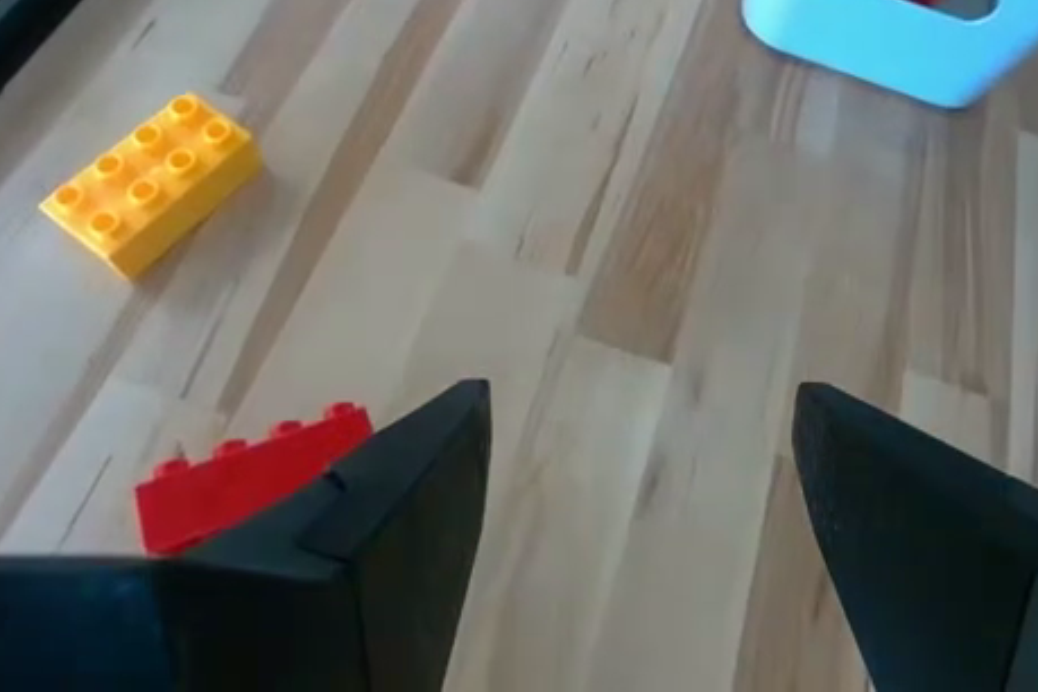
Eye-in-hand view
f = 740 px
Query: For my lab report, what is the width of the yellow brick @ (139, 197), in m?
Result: around 0.037 meters
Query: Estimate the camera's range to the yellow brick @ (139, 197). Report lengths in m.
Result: around 0.243 meters
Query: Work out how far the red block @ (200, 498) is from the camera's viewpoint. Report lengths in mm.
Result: around 197 millimeters
